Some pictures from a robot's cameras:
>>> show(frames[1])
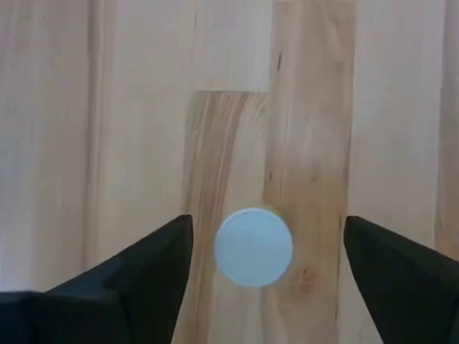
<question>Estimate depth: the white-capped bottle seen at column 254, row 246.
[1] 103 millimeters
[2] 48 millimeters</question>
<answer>1</answer>
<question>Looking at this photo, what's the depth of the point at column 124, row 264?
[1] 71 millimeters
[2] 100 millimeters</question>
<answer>1</answer>
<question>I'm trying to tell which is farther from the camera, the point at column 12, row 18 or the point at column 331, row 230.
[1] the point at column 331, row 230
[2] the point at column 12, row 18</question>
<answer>2</answer>
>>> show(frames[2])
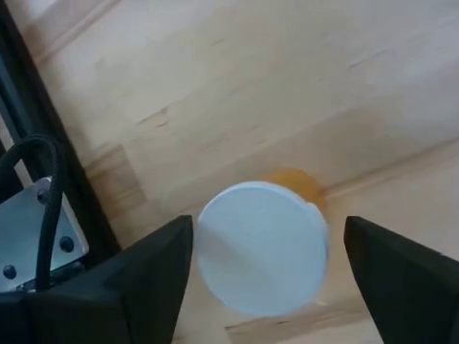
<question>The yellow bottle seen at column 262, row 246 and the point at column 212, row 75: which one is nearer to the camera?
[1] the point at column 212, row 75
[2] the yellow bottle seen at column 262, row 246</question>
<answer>2</answer>
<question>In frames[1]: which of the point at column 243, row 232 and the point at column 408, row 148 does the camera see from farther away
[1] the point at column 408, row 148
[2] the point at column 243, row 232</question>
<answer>1</answer>
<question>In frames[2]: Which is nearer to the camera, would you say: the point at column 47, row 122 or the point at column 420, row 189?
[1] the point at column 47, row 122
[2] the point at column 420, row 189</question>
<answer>2</answer>
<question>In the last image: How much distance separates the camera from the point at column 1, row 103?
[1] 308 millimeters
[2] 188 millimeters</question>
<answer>2</answer>
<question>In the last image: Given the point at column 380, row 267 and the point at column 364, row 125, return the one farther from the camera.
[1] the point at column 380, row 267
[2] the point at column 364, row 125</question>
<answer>2</answer>
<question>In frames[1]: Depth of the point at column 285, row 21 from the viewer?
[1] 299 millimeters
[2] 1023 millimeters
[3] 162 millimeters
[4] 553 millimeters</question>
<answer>3</answer>
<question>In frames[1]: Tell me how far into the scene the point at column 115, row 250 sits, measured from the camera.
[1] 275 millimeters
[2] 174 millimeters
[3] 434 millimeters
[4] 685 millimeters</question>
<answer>2</answer>
